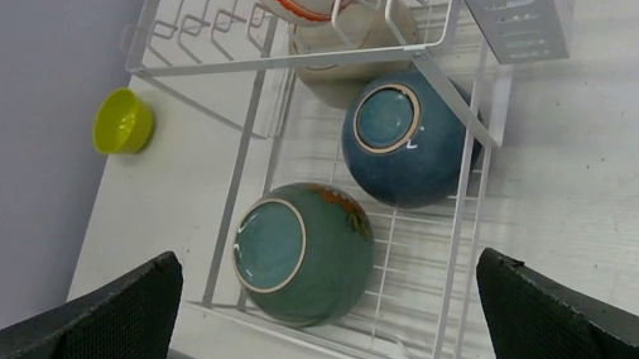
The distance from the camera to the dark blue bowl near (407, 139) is 43 cm.
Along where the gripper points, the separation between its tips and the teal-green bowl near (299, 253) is 17 cm.
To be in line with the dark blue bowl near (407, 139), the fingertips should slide 6 cm to the right.
